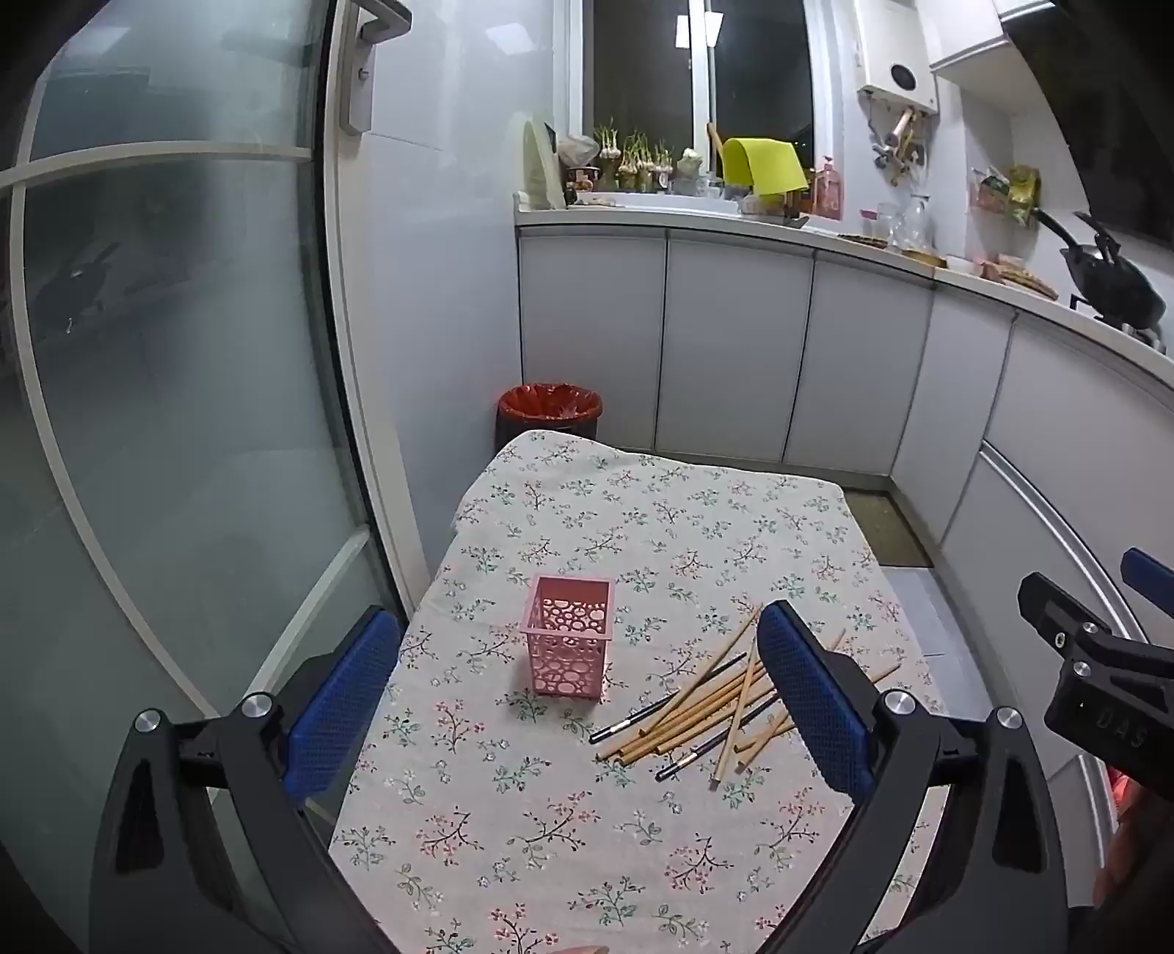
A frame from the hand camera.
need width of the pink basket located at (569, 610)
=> 7.3 cm
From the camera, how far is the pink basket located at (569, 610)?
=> 43.4 cm
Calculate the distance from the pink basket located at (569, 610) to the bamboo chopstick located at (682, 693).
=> 14.0 cm
